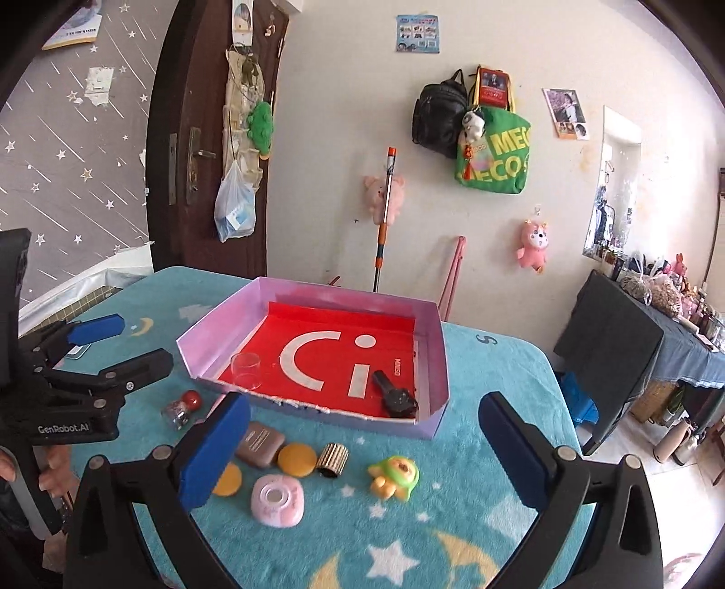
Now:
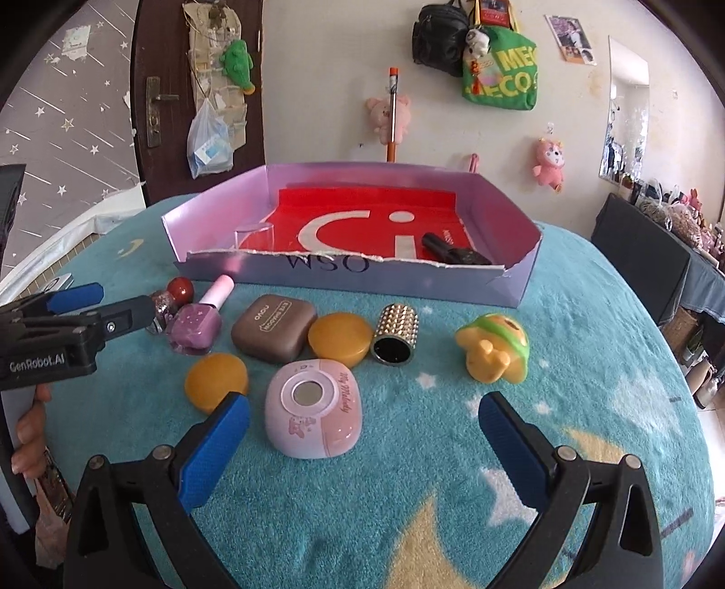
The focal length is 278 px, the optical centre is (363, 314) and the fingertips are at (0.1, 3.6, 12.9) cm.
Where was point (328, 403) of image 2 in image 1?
[285, 502]
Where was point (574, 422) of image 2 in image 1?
[445, 528]
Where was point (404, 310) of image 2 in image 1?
[338, 449]
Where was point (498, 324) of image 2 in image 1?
[392, 468]
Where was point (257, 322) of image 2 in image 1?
[247, 443]
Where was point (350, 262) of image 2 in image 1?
[308, 409]
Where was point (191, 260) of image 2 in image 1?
[200, 380]
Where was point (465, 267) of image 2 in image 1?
[386, 420]
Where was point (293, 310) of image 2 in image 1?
[270, 437]
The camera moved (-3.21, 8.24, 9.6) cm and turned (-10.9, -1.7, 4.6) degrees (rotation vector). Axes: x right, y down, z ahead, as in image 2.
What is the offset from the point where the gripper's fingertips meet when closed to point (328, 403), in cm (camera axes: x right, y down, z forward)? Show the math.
In image 1: (285, 502)
Lens distortion: too large to triangulate
Estimated depth ≈ 11.3 cm
Right of the camera = (x − centre x) × depth ÷ focal length = (328 − 363) × 11.3 ÷ 278 = -1.4 cm
Down from the camera = (y − centre y) × depth ÷ focal length = (403 − 314) × 11.3 ÷ 278 = 3.6 cm
Offset = (right, down, depth) − fingertips = (-1.4, 3.6, 11.3) − (0.1, 3.6, 12.9) = (-1.5, 0.0, -1.6) cm
Between the fingers? yes
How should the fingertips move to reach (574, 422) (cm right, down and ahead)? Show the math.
In image 1: (445, 528)
Lens distortion: too large to triangulate
Estimated depth ≈ 12.0 cm
Right of the camera ≈ 12.5 cm
Down from the camera ≈ 6.4 cm
Offset = (right, down, depth) − fingertips = (12.5, 6.4, 12.0) − (0.1, 3.6, 12.9) = (12.4, 2.8, -0.9) cm
Between the fingers? no
